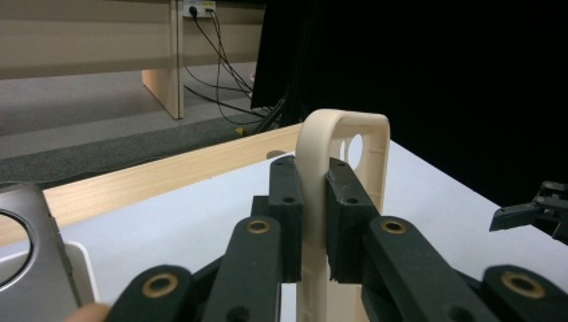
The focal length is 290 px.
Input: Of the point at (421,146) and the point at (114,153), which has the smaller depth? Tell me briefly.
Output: The point at (421,146) is in front.
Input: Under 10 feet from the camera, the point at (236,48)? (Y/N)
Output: Y
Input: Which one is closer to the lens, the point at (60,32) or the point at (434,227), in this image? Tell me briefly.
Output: The point at (434,227) is the nearer one.
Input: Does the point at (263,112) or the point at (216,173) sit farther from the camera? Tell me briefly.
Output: The point at (263,112) is further.
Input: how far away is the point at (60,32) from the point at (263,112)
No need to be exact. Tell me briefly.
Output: It's about 4 feet.
